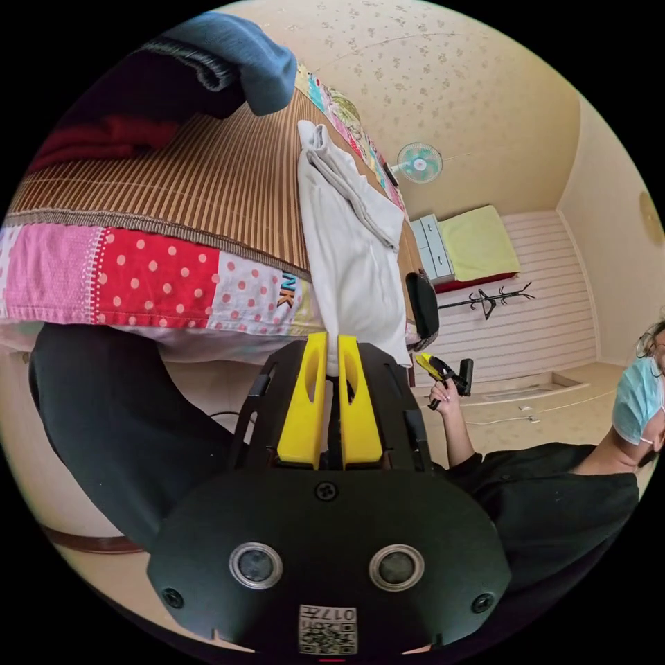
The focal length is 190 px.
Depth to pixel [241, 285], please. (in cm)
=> It's roughly 19cm from the lens.
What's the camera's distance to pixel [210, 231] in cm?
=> 15cm or so.
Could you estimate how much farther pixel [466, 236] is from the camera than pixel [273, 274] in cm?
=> By about 185cm.
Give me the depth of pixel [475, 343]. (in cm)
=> I'd say 238cm.
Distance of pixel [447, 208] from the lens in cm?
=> Roughly 207cm.
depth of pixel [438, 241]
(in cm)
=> Its depth is about 220cm.
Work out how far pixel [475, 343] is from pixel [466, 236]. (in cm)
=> The distance is about 151cm.
